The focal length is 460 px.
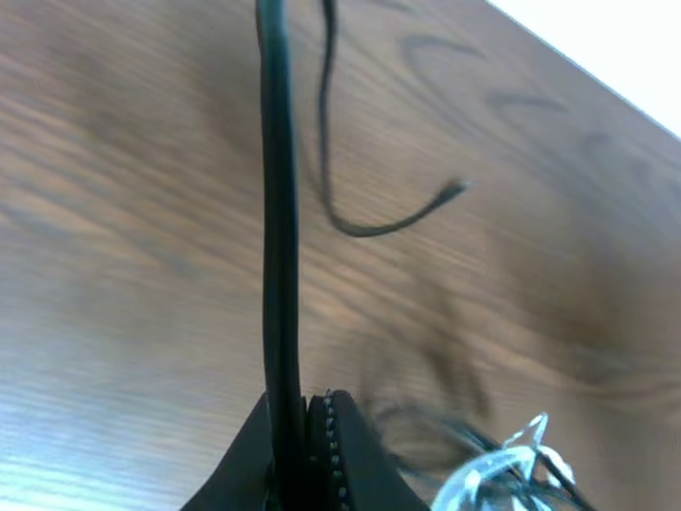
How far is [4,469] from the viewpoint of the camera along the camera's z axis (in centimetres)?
22.9

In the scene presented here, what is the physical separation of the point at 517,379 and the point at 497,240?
124 mm

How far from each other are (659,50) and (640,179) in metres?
0.14

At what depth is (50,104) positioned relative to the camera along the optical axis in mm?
259

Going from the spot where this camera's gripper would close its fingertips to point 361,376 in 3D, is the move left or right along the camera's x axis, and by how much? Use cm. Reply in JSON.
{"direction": "right", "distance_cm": 2.2}

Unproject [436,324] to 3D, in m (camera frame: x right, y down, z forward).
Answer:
(0.077, 0.056, 0.379)

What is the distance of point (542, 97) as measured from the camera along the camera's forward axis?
48.1cm

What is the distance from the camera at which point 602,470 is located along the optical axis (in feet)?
1.50

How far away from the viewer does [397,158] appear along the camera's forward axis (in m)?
0.38

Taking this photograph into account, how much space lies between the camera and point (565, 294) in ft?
1.51

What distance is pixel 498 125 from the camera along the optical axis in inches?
17.45

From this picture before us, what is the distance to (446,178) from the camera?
40.3 centimetres

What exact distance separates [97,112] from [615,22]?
476mm

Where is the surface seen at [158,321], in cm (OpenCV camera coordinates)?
(-11.2, 4.0, 27.5)

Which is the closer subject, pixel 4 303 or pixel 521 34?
pixel 4 303

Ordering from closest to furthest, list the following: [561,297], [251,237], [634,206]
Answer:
[251,237] < [561,297] < [634,206]

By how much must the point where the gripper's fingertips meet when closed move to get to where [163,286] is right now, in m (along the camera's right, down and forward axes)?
(-0.102, -0.015, 0.184)

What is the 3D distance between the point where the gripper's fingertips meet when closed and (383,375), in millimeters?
263

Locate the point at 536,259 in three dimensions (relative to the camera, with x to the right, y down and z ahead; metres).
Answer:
(0.184, 0.003, 0.447)

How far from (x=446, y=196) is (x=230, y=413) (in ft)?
0.81

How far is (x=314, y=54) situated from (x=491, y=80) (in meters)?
0.19

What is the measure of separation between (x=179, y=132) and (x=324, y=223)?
0.387 feet

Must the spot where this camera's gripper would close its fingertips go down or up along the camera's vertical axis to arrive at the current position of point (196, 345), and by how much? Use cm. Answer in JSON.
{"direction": "down", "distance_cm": 2.3}

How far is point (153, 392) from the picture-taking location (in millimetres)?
269

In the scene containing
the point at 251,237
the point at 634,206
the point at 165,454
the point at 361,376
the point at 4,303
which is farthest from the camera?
the point at 634,206

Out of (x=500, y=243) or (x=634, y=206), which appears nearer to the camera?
(x=500, y=243)

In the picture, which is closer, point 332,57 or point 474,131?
point 332,57
